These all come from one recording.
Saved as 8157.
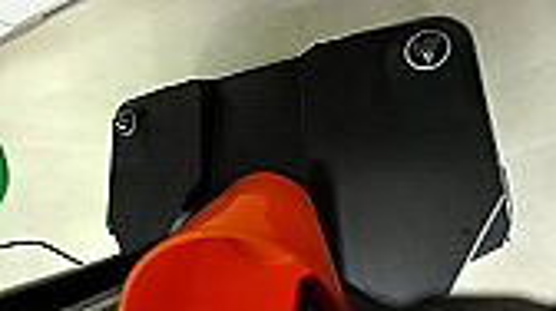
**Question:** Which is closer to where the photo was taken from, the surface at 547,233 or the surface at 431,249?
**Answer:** The surface at 431,249.

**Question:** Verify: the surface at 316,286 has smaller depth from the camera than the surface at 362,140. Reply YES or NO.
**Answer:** YES.

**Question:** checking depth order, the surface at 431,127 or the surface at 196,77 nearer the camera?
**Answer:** The surface at 431,127.

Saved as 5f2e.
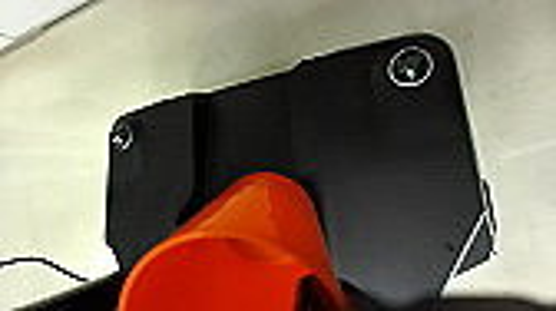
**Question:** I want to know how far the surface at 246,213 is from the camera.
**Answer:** About 15cm.

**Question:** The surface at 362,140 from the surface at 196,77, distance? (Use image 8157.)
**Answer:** About 63cm.

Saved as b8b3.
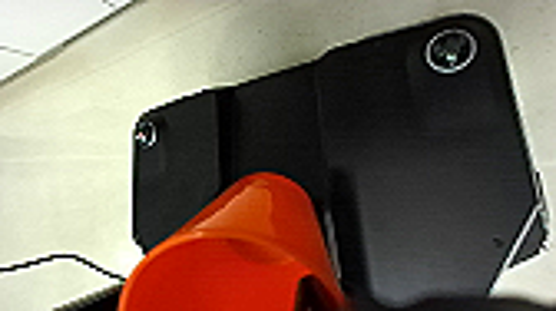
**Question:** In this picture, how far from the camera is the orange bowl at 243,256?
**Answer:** About 18cm.

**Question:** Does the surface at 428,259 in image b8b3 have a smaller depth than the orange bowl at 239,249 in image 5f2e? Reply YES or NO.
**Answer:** NO.

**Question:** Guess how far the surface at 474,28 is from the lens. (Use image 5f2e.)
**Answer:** About 61cm.

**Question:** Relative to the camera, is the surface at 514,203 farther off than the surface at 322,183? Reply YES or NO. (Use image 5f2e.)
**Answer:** YES.

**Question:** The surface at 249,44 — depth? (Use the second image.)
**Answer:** About 82cm.

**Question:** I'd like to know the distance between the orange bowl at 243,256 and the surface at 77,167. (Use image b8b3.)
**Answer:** About 126cm.

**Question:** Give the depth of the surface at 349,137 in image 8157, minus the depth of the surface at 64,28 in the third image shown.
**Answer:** -62cm.

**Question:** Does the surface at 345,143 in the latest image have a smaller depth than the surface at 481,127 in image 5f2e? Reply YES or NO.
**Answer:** YES.

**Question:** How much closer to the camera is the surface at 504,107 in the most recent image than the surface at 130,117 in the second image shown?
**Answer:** 28cm.

